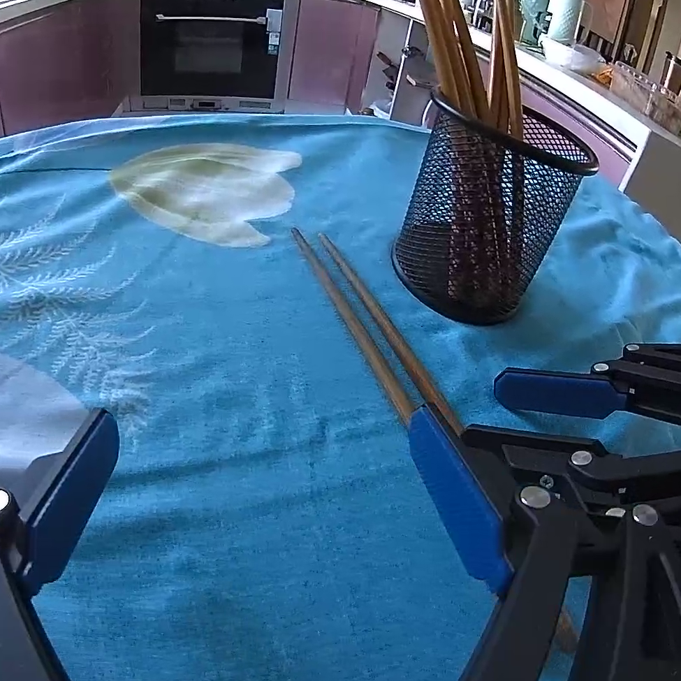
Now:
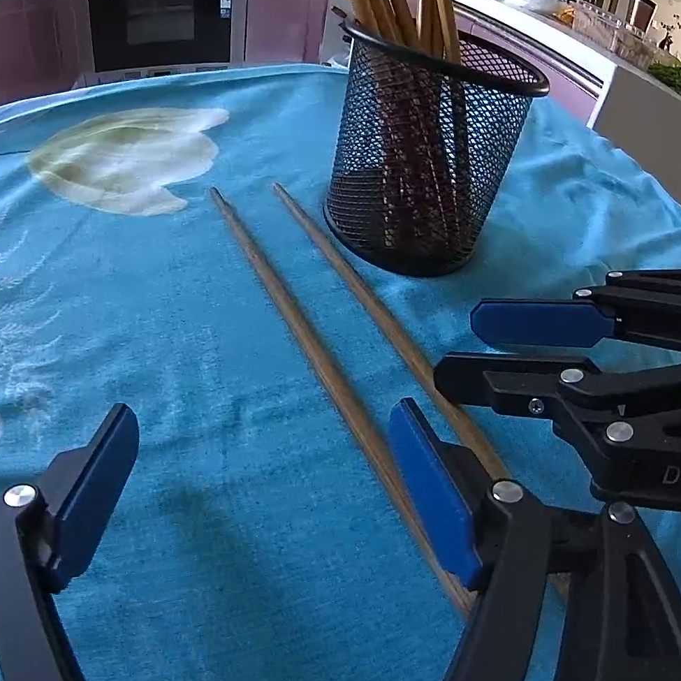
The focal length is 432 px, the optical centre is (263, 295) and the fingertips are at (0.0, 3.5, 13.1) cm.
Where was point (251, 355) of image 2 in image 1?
[334, 382]
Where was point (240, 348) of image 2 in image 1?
[324, 375]
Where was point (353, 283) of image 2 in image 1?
[419, 326]
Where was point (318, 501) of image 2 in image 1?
[391, 510]
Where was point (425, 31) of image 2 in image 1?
[494, 105]
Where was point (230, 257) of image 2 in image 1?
[312, 294]
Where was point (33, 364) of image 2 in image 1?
[128, 373]
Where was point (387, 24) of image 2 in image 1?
[466, 97]
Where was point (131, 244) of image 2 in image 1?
[220, 272]
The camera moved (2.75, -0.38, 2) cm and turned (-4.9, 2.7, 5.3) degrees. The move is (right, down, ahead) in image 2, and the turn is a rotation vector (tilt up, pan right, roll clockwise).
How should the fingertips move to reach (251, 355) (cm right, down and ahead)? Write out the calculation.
Same point in image 1: (334, 382)
Lens distortion: small
Corrected for the turn = (334, 382) rotated by (4.9, -2.7, -5.3) degrees = (318, 338)
Parallax in x = 318 - 251 = 67 px
Pixels from centre = 318 - 263 = 55 px
Depth = (focal length * move right - pixels from centre * move ahead) / parallax = (432 * 2.75 - 55 * 2) / 67 = (1188 - 110) / 67 = 1078 / 67 = 16.1 cm
Right of the camera = (x - centre x) * depth / focal length = (251 - 263) * 16.1 / 432 = -0.4 cm
Down from the camera = (y - centre y) * depth / focal length = (355 - 295) * 16.1 / 432 = 2.2 cm
From the fingertips = (right, down, depth) - fingertips = (-0.4, 2.2, 16.1) - (0.0, 3.5, 13.1) = (-0.4, -1.3, 3.0) cm
Would closing now pinch that exact spot? no
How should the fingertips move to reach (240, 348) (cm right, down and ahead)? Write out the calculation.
Same point in image 1: (324, 375)
Lens distortion: small
Corrected for the turn = (324, 375) rotated by (4.9, -2.7, -5.3) degrees = (308, 332)
Parallax in x = 308 - 240 = 68 px
Pixels from centre = 308 - 263 = 45 px
Depth = (focal length * move right - pixels from centre * move ahead) / parallax = (432 * 2.75 - 45 * 2) / 68 = (1188 - 90) / 68 = 1098 / 68 = 16.1 cm
Right of the camera = (x - centre x) * depth / focal length = (240 - 263) * 16.1 / 432 = -0.9 cm
Down from the camera = (y - centre y) * depth / focal length = (348 - 295) * 16.1 / 432 = 2.0 cm
From the fingertips = (right, down, depth) - fingertips = (-0.9, 2.0, 16.1) - (0.0, 3.5, 13.1) = (-0.9, -1.5, 3.0) cm
Would closing now pinch that exact spot? no
